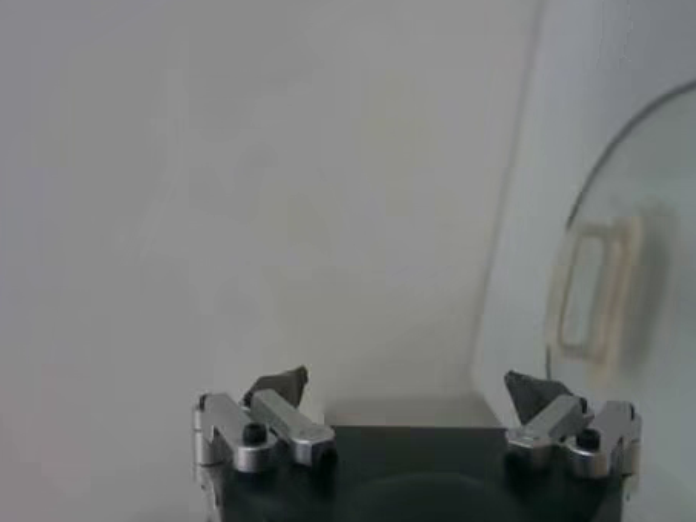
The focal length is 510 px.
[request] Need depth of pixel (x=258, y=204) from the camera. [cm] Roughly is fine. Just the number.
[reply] 65
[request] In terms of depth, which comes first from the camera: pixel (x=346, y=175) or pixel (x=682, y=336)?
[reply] pixel (x=682, y=336)
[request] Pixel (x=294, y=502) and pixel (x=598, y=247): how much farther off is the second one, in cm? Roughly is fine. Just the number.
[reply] 17
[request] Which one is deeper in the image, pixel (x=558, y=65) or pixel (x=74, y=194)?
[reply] pixel (x=74, y=194)
